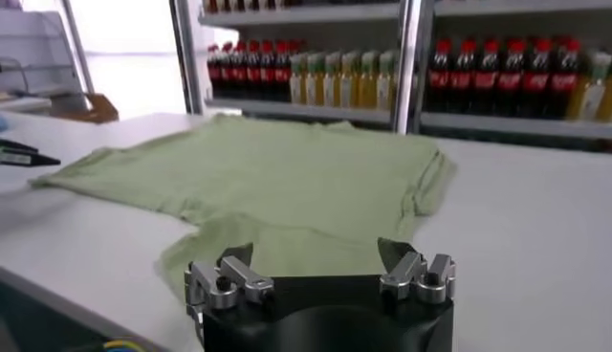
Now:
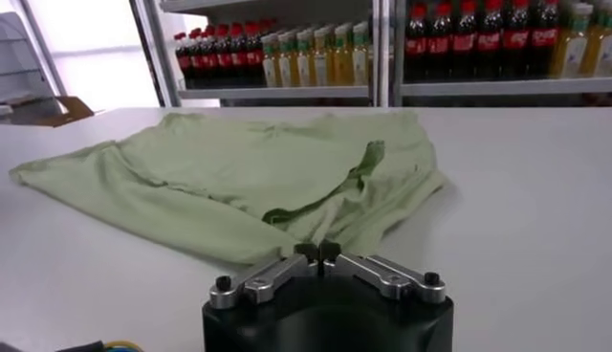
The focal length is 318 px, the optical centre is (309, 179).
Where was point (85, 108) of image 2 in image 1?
[110, 106]
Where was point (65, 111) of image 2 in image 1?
[90, 107]
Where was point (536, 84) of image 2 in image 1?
[553, 125]
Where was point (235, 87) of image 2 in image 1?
[260, 101]
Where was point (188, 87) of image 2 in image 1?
[215, 97]
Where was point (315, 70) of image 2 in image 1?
[339, 92]
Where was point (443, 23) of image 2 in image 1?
[466, 59]
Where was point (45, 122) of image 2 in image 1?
[73, 116]
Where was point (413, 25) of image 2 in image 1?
[438, 58]
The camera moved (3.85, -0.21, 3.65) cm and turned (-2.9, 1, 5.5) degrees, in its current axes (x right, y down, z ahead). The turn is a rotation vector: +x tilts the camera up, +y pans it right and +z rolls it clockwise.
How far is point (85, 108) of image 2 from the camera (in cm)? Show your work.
Same point in image 1: (110, 106)
Lens distortion: small
Without the rotation = (110, 106) rotated by (2.9, -1, -5.5) degrees = (93, 108)
Parallax in x = 93 - 85 = 8 px, too small to triangulate
Estimated depth ≈ 248.8 cm
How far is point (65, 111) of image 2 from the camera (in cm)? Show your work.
Same point in image 1: (90, 107)
Lens distortion: small
Without the rotation = (90, 107) rotated by (2.9, -1, -5.5) degrees = (72, 111)
Parallax in x = 72 - 65 = 7 px, too small to triangulate
Estimated depth ≈ 267.6 cm
